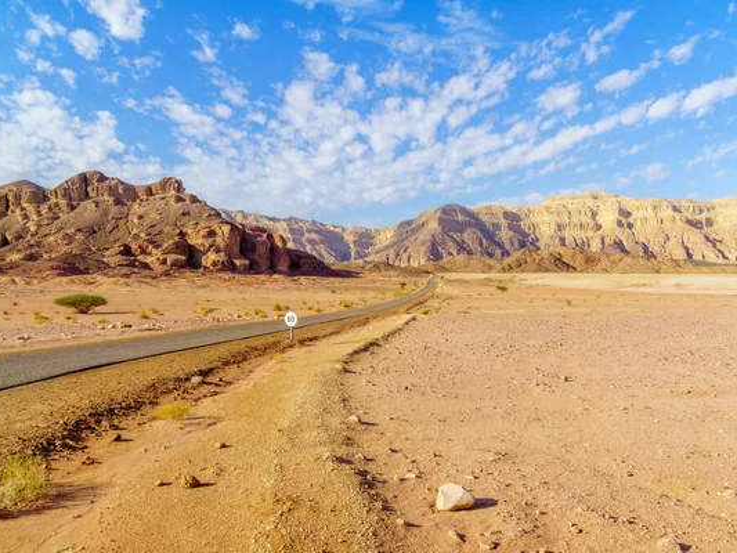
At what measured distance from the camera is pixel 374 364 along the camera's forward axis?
13.3 m

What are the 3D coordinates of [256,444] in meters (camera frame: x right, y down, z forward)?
(-1.67, 2.51, 6.82)

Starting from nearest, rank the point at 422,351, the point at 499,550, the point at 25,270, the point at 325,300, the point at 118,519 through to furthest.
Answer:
the point at 499,550
the point at 118,519
the point at 422,351
the point at 325,300
the point at 25,270

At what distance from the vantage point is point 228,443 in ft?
23.0

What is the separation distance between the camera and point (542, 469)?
559 cm

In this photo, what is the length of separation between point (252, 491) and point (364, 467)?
1.38m

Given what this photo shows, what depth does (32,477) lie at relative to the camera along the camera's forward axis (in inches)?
220

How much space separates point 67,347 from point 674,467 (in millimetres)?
19147

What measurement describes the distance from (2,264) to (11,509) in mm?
90041

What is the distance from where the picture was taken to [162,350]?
1677 centimetres

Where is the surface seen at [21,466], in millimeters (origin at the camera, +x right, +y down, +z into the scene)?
(-4546, 2497, 6074)

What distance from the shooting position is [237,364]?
48.2 ft

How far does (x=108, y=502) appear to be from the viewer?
17.2ft

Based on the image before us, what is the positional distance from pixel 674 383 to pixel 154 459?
10.6 meters

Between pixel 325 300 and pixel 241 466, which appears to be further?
pixel 325 300

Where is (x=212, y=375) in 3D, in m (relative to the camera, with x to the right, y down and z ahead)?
(-4.38, 2.79, 12.90)

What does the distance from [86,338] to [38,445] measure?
14.8 meters

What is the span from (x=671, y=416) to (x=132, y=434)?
365 inches

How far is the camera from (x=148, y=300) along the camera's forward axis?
1869 inches

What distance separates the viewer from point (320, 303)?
48630 mm

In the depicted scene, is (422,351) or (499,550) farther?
(422,351)

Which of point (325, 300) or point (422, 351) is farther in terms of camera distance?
point (325, 300)

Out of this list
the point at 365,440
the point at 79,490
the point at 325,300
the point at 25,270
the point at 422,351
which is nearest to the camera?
the point at 79,490
